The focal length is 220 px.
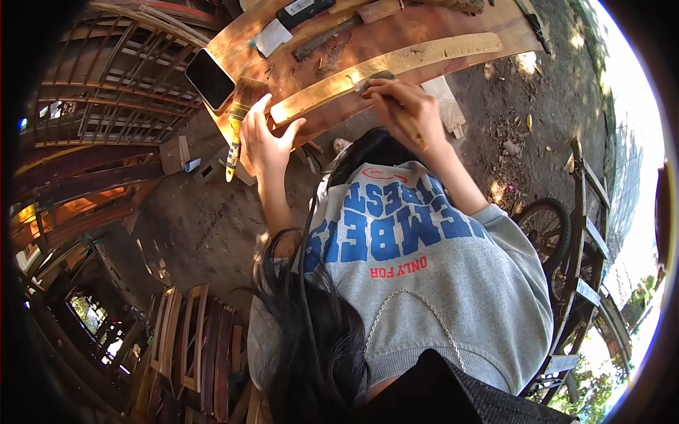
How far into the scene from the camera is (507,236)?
25.9 cm

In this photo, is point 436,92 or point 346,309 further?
point 436,92

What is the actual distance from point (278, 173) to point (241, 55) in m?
0.267

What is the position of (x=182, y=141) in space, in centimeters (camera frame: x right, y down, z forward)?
(-121.1, -56.0, 123.1)

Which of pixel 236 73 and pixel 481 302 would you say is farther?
pixel 236 73

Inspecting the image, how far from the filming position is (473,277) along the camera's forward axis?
17.1 centimetres

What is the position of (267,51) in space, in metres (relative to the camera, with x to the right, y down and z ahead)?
(-0.137, -0.301, 0.294)

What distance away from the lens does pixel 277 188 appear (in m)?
0.335

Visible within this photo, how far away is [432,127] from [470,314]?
0.217m

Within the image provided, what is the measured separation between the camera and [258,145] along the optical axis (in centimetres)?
29.6

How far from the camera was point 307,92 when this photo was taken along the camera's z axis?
11.71 inches

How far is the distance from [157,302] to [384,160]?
12.117ft

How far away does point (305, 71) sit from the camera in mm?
321

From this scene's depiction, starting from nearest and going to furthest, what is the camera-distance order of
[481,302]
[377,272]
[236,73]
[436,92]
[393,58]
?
[481,302] < [377,272] < [393,58] < [236,73] < [436,92]

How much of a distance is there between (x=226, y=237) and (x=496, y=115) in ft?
7.017

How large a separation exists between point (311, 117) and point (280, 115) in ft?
0.222

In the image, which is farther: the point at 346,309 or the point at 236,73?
the point at 236,73

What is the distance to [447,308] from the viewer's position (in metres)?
0.164

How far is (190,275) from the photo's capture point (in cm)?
193.0

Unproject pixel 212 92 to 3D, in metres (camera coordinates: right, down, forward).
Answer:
(-0.265, -0.251, 0.328)

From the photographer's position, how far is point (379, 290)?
0.648 feet

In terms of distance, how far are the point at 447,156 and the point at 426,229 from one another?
0.123 m

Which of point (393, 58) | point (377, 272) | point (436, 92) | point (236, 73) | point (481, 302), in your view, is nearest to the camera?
point (481, 302)
